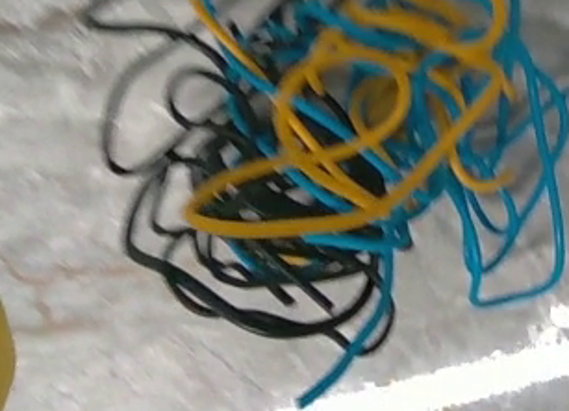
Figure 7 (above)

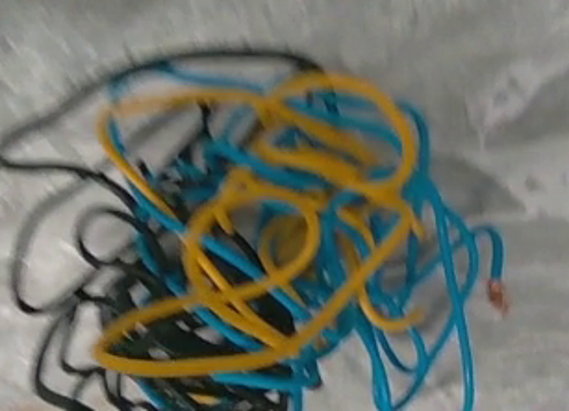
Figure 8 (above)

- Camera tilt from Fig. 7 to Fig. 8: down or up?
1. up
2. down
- 1.
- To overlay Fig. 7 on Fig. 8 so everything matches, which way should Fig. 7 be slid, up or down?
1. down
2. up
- 1.
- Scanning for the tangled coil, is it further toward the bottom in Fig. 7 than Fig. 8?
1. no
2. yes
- 1.
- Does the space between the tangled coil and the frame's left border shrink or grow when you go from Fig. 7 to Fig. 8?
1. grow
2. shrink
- 2.
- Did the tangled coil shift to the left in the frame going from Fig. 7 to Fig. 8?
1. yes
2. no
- 1.
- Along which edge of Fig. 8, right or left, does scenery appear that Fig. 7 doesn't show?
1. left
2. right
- 2.
